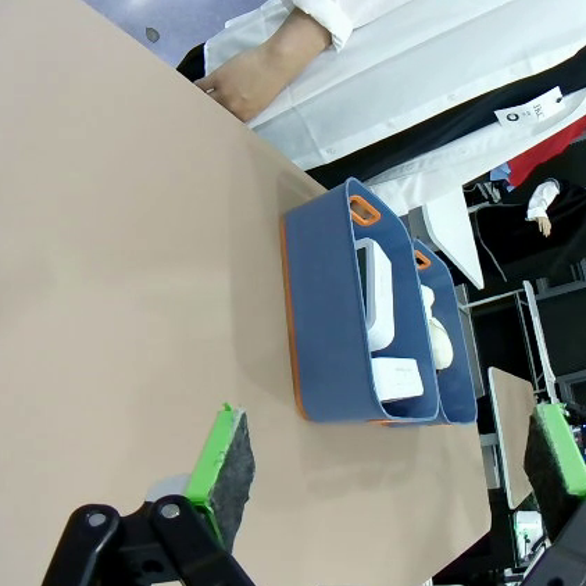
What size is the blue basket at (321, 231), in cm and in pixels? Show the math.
Physical size ≈ 25.5 cm
Edge pixels: (339, 186), (370, 422)
Size in the image = √((370 − 339)² + (422 − 186)²) = 238 px
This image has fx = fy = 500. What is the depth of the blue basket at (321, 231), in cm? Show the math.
Distance = focal length × physical size ÷ size in the image = 500 × 25.5 ÷ 238 = 53.6 cm
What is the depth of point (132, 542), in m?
0.084
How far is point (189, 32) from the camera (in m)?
1.884
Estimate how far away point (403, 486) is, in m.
0.693
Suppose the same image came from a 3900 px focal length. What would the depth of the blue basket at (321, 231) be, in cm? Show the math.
Distance = focal length × physical size ÷ size in the image = 3900 × 25.5 ÷ 238 = 417.9 cm
